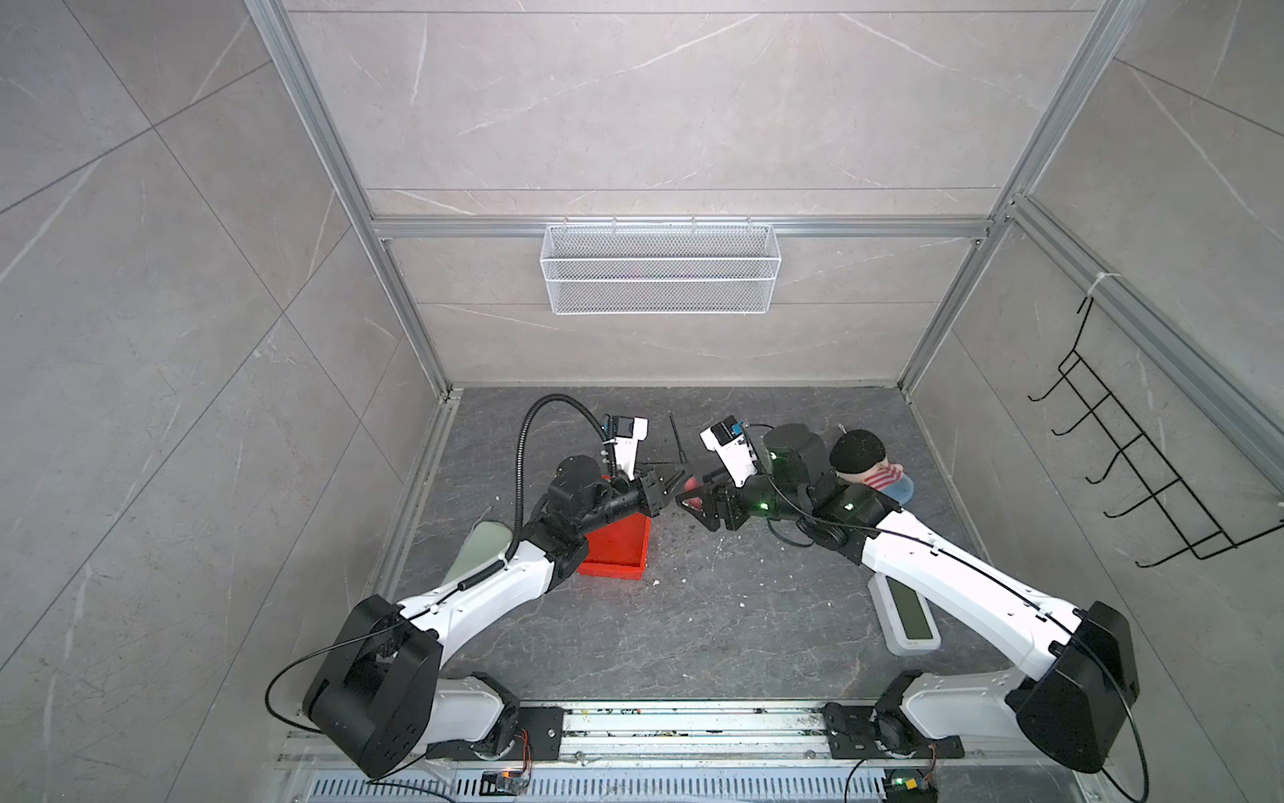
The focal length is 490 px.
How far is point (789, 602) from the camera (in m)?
0.886
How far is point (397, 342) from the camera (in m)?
1.080
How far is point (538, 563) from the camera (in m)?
0.580
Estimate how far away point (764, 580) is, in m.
0.914
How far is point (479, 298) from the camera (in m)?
1.075
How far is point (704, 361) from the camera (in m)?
1.210
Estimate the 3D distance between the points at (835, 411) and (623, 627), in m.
0.717
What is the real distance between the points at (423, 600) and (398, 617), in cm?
2.7
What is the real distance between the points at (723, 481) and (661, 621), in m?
0.343
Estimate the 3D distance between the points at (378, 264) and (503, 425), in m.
0.416
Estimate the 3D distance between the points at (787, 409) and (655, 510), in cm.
62.5
